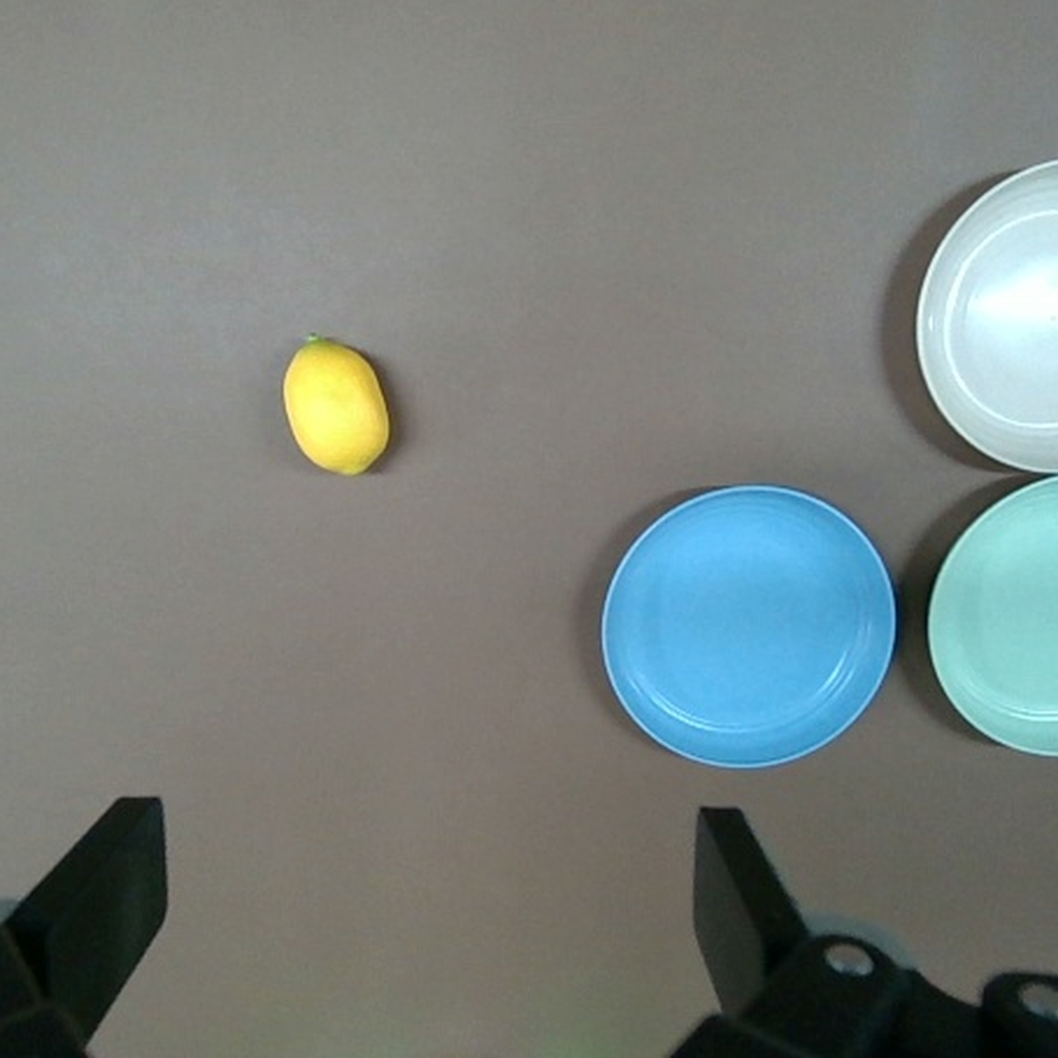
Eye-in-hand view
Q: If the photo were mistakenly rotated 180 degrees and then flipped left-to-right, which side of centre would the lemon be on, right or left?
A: left
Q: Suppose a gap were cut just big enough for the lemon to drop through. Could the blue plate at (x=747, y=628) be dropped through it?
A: no
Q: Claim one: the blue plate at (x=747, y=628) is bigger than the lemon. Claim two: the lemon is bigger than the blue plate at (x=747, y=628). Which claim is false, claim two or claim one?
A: claim two
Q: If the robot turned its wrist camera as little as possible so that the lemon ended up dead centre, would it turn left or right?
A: left
